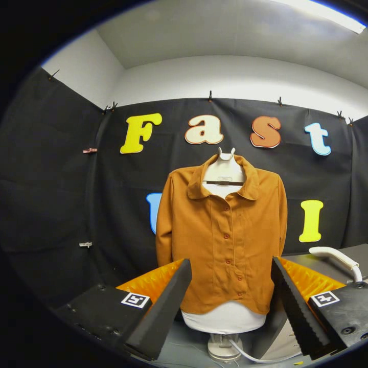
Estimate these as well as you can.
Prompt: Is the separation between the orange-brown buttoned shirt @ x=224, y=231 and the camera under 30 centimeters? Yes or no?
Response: No.

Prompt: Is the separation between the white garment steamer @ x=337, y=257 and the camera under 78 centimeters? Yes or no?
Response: Yes.

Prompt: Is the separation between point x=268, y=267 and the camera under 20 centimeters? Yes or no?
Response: No.

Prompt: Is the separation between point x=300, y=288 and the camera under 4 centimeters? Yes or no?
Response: No.

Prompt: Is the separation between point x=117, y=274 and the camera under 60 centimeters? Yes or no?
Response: No.

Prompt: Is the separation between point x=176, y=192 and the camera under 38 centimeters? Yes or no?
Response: No.

